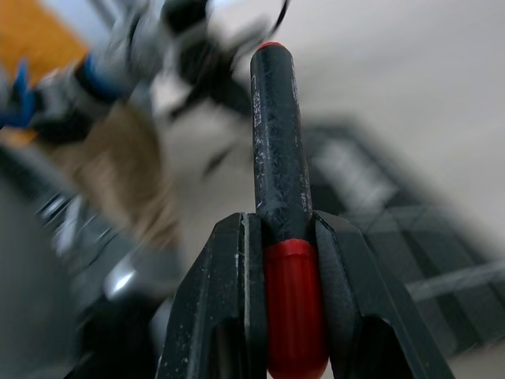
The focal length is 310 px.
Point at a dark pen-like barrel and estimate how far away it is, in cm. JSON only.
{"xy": [297, 337], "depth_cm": 6.5}
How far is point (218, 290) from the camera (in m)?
0.061
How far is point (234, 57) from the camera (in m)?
0.298
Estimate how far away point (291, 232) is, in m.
0.080
